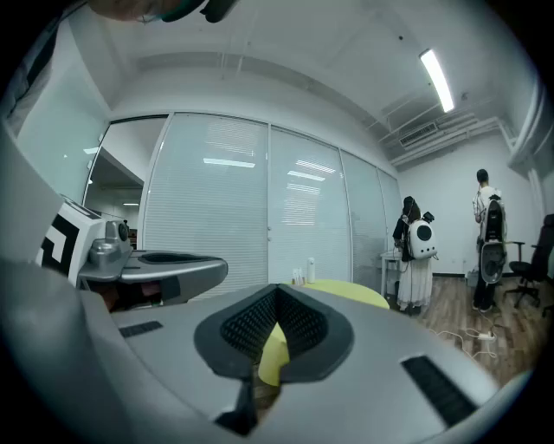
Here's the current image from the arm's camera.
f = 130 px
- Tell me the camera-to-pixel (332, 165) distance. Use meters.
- Measured from the camera, pixel (332, 165) is 1.56 metres away.
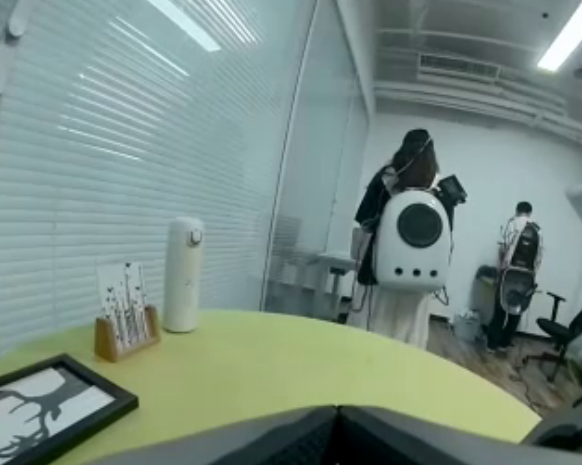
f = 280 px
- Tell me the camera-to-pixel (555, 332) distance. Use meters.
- Measured from the camera, pixel (555, 332) is 1.72 metres away.
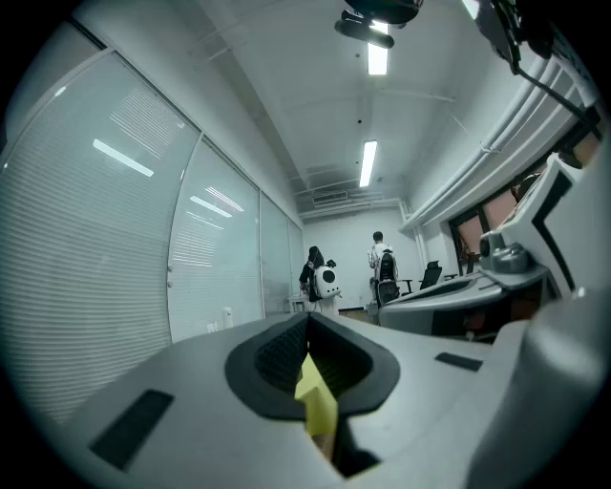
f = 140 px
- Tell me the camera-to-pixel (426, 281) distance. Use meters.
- Measured from the camera, pixel (426, 281) is 2.38 metres away.
